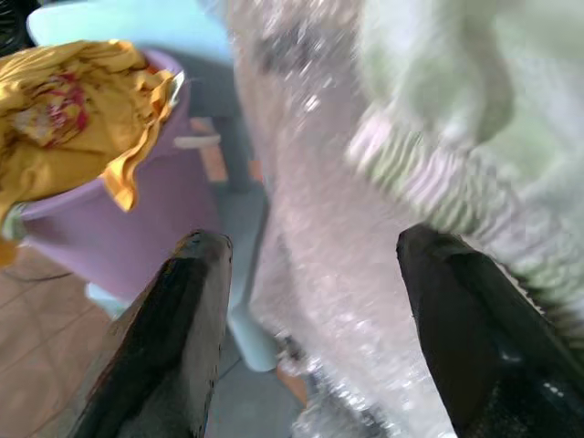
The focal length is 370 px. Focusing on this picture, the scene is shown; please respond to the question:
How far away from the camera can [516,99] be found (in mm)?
73

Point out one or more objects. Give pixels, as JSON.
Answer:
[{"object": "purple basket", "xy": [119, 229]}]

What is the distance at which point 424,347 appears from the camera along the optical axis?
0.084 m

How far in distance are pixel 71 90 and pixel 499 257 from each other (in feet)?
1.609

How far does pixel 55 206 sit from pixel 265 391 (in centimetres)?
63.4

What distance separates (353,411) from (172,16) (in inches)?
21.30

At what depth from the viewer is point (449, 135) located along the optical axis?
7.7 cm

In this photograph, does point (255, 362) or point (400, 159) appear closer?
point (400, 159)

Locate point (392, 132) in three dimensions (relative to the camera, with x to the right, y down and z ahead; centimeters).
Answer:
(2.2, -1.9, 8.4)

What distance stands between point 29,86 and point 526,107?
47.8 cm

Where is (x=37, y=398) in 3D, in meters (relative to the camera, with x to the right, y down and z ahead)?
(-0.591, 0.424, 0.861)

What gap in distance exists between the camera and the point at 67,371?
2.890 feet

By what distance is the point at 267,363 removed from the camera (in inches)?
33.33

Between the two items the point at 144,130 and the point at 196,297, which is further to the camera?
the point at 144,130

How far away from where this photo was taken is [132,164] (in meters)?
0.372

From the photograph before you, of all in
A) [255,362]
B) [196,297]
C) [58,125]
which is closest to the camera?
[196,297]

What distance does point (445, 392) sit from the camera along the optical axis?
0.076m

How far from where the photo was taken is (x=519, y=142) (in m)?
0.074
